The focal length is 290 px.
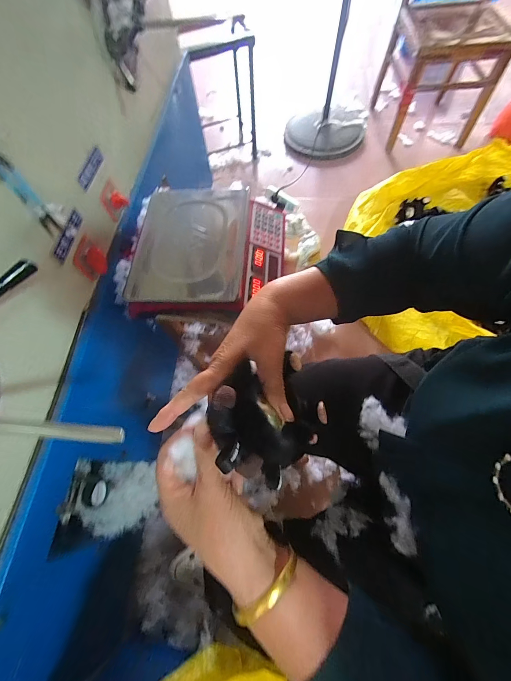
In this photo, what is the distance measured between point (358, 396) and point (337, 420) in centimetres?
4.7

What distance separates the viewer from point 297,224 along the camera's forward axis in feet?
3.905

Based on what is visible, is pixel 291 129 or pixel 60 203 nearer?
pixel 60 203

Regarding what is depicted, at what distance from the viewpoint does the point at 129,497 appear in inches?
25.09

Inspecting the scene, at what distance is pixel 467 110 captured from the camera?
61.47 inches

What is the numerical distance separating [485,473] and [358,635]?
0.157 m

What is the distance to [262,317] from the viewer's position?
0.911 ft

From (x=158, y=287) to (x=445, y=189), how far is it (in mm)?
1410

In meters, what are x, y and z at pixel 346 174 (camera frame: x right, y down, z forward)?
(0.443, -0.810, 1.406)

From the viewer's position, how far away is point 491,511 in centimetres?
17.6

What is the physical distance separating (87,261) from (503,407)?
59.8 cm

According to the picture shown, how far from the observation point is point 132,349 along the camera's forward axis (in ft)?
2.417

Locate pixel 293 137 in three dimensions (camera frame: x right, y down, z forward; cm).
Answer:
(19.8, -104.5, 148.4)

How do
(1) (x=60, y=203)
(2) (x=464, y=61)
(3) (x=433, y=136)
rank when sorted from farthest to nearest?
(3) (x=433, y=136) → (2) (x=464, y=61) → (1) (x=60, y=203)

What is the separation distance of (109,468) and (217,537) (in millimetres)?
550

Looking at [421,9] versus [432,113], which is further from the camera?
[432,113]

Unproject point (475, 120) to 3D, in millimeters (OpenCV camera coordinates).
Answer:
(1180, -1182, 1545)

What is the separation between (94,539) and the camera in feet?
1.939

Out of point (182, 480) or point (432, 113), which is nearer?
point (182, 480)

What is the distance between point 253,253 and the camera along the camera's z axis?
62.1 cm

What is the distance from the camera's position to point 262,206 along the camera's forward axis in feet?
2.214

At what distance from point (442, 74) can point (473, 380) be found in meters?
1.662

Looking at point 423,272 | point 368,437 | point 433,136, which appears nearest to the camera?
point 423,272
